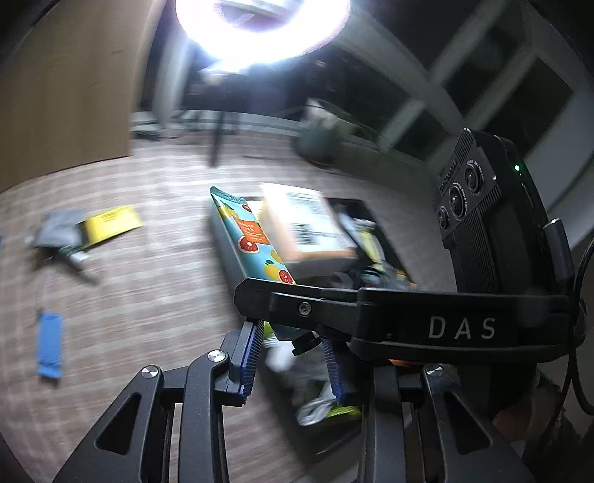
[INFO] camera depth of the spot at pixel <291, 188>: 27.6 cm
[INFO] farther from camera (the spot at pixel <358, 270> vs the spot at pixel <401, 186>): the spot at pixel <401, 186>
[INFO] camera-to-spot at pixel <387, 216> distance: 59.5 cm
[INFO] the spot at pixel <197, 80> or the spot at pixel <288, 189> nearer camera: the spot at pixel <288, 189>
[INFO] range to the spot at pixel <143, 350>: 19.1 cm
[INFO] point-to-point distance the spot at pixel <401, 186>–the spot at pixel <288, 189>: 69.8 cm
